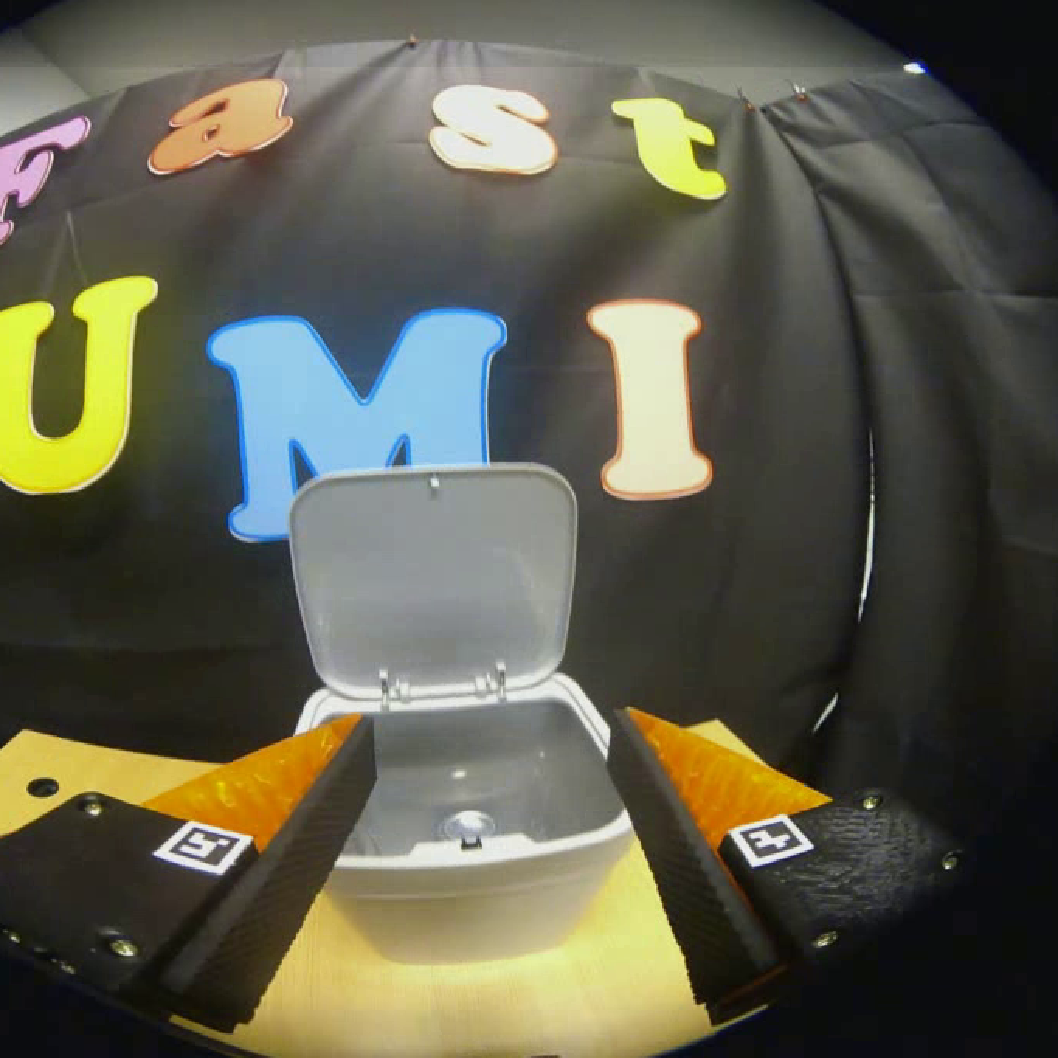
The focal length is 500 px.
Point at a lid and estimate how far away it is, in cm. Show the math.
Position in the image: (433, 545)
Endpoints: (297, 586), (573, 574)
Apparent span = sqrt((573 - 297)^2 + (586 - 574)^2) = 276 px
True span ≈ 19.4 cm
Depth = focal length * true span / apparent span = 500 * 19.4 / 276 = 35.1 cm
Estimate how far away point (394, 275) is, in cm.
52.9
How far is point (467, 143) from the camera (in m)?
0.510
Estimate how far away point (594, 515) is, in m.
0.641
